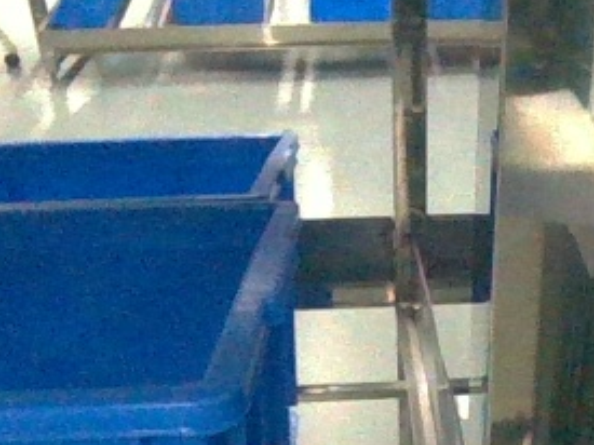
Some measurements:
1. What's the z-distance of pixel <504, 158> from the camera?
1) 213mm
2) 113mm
1
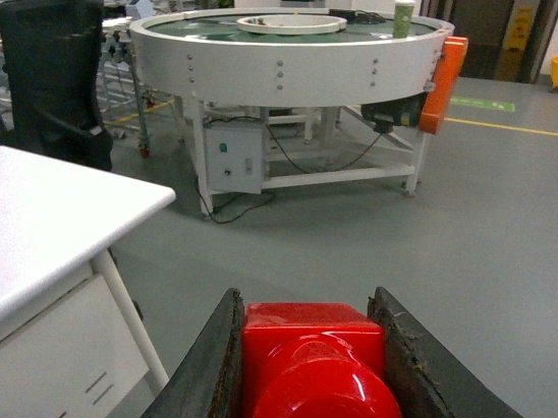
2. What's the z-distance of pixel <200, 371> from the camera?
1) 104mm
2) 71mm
2
